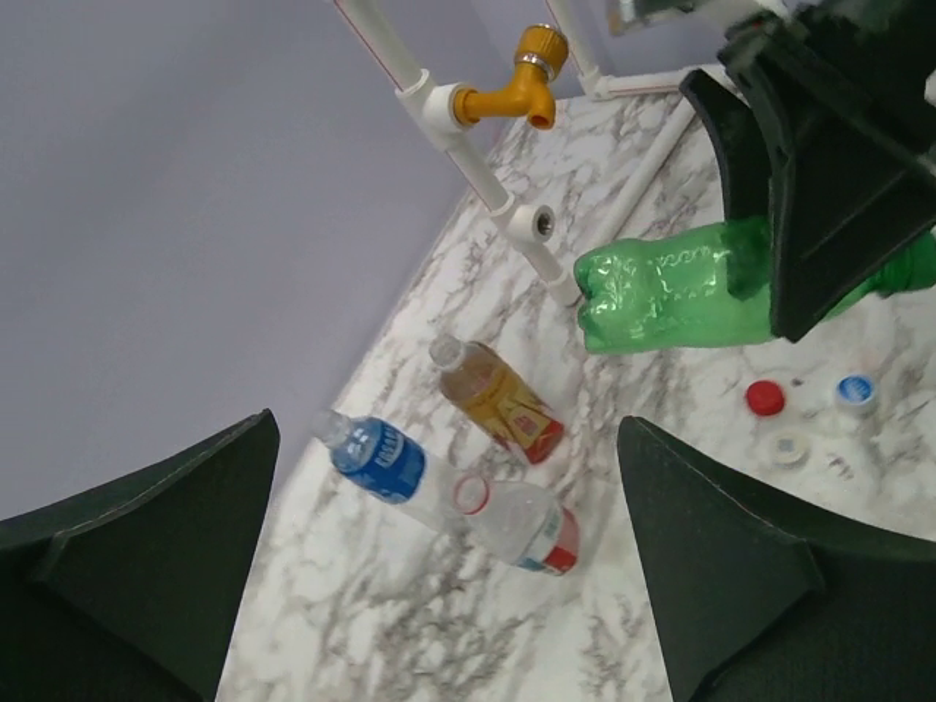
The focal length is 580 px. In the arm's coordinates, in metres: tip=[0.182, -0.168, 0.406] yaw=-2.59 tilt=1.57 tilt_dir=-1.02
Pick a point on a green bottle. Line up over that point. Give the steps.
Green bottle: at (691, 288)
Going straight down, the gripper lands at: (762, 682)
Error right in the picture ≈ 0.060 m (as if seen from straight overhead; perspective puts the point's pixel left of the landing spot)
Error up in the picture ≈ 0.125 m
Picture right, in the arm's axes = (cos(yaw), sin(yaw)) = (cos(-2.59), sin(-2.59)) = (-0.852, -0.524)
Picture up, in the arm's axes = (-sin(yaw), cos(yaw)) = (0.524, -0.852)
Move = error right × picture right + error up × picture up = 0.060 × (-0.852, -0.524) + 0.125 × (0.524, -0.852) = (0.014, -0.138) m
New position = tip + move = (0.182, -0.168) + (0.014, -0.138) = (0.196, -0.306) m
Distance to move = √(0.014² + (-0.138)²) = 0.139 m
Already lined up (within 0.02 m)? 0.139 ≥ 0.02, so no
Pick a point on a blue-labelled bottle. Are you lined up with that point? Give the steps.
Blue-labelled bottle: at (372, 452)
Going straight down, the gripper lands at: (762, 682)
Error right in the picture ≈ -0.235 m
Error up in the picture ≈ 0.175 m
Picture right, in the arm's axes = (cos(yaw), sin(yaw)) = (cos(-2.59), sin(-2.59)) = (-0.852, -0.524)
Picture up, in the arm's axes = (-sin(yaw), cos(yaw)) = (0.524, -0.852)
Move = error right × picture right + error up × picture up = -0.235 × (-0.852, -0.524) + 0.175 × (0.524, -0.852) = (0.292, -0.026) m
New position = tip + move = (0.182, -0.168) + (0.292, -0.026) = (0.474, -0.194) m
Distance to move = √(0.292² + (-0.026)²) = 0.293 m
Lined up (within 0.02 m)? 0.293 ≥ 0.02, so no
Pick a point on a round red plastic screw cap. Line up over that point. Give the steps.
Round red plastic screw cap: at (765, 398)
Going straight down, the gripper lands at: (762, 682)
Error right in the picture ≈ 0.070 m
Error up in the picture ≈ 0.214 m
Picture right, in the arm's axes = (cos(yaw), sin(yaw)) = (cos(-2.59), sin(-2.59)) = (-0.852, -0.524)
Picture up, in the arm's axes = (-sin(yaw), cos(yaw)) = (0.524, -0.852)
Move = error right × picture right + error up × picture up = 0.070 × (-0.852, -0.524) + 0.214 × (0.524, -0.852) = (0.052, -0.219) m
New position = tip + move = (0.182, -0.168) + (0.052, -0.219) = (0.234, -0.387) m
Distance to move = √(0.052² + (-0.219)²) = 0.225 m
Already lined up (within 0.02 m)? 0.225 ≥ 0.02, so no
